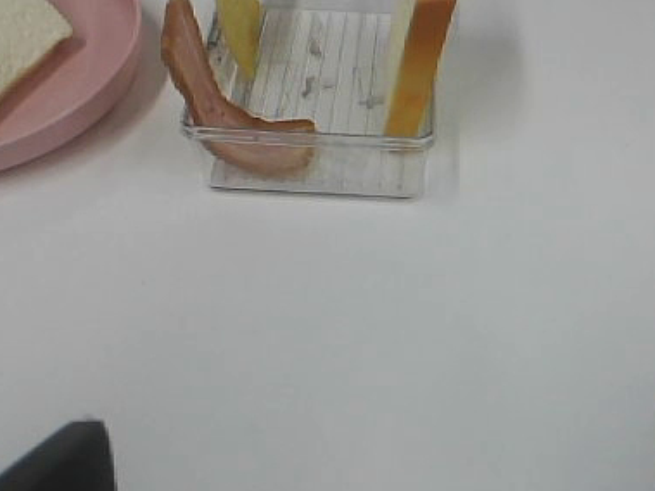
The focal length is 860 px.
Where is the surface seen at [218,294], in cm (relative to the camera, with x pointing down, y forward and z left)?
(2.5, 44.1, 5.5)

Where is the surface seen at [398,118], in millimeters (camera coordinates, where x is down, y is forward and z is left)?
(-70, 474, -39)

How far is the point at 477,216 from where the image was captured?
0.469 meters

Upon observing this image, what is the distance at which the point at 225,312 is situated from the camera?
1.423 feet

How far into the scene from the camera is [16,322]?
0.435m

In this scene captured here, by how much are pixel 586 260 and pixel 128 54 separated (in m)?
0.287

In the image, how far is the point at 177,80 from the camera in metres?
0.446

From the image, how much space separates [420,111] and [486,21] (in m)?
0.146

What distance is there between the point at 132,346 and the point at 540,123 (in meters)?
0.269

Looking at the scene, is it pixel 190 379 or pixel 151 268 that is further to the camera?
pixel 151 268

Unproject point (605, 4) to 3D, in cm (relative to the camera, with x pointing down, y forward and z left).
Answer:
(-16.6, 58.8, -19.2)

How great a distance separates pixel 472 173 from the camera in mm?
489

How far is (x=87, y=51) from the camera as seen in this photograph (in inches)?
22.09

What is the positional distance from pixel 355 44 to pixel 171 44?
0.165 meters

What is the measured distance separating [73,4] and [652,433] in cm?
44.8

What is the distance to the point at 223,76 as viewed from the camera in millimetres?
515

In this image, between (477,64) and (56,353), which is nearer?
(56,353)

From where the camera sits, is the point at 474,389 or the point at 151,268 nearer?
the point at 474,389

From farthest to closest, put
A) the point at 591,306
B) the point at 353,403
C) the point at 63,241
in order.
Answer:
the point at 63,241 > the point at 591,306 > the point at 353,403

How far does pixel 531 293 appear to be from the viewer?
0.434 m

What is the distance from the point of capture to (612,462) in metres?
0.374

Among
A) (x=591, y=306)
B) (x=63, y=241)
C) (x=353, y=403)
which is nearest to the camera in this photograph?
(x=353, y=403)

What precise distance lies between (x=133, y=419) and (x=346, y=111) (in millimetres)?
228
